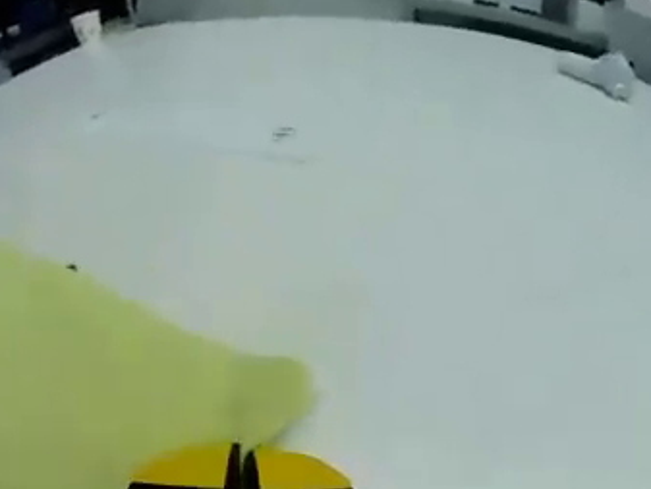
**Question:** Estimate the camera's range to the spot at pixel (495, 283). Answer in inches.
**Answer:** about 7.2 inches

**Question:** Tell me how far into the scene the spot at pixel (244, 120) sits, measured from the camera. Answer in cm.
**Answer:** about 32.2 centimeters

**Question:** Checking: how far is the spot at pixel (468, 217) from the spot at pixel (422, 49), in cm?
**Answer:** about 41.6 centimeters

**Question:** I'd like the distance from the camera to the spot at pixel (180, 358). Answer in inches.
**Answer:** about 5.6 inches

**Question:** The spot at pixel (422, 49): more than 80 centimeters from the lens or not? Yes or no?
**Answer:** no

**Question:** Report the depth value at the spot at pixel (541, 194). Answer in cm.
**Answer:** about 24.5 centimeters

